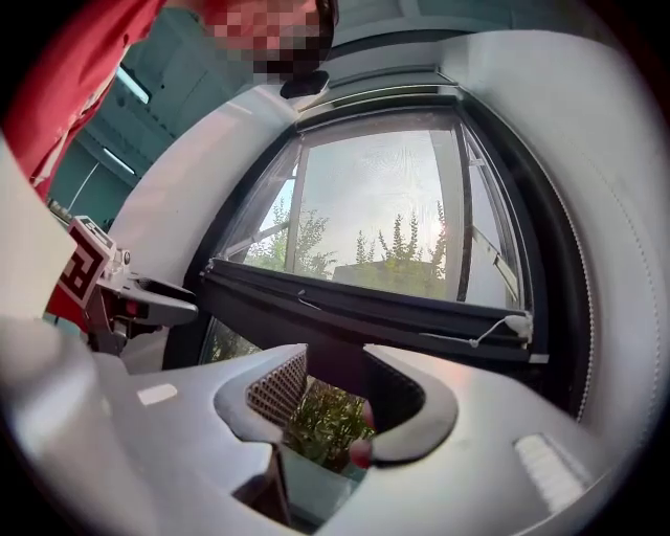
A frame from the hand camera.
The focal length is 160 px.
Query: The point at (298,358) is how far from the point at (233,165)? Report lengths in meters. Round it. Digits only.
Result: 0.61
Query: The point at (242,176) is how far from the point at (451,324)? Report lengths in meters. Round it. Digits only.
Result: 0.67
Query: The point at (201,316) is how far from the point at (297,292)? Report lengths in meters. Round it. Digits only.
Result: 0.39
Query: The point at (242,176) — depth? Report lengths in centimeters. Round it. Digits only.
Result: 47
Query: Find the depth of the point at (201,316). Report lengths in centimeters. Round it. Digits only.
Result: 39
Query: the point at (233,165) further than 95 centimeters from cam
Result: No.
